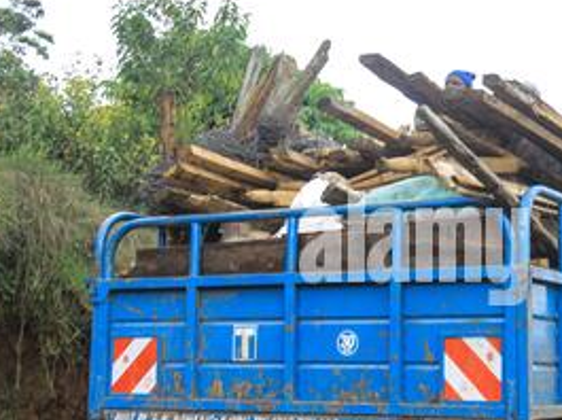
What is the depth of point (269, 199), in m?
5.971
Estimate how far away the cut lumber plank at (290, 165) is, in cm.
627.0
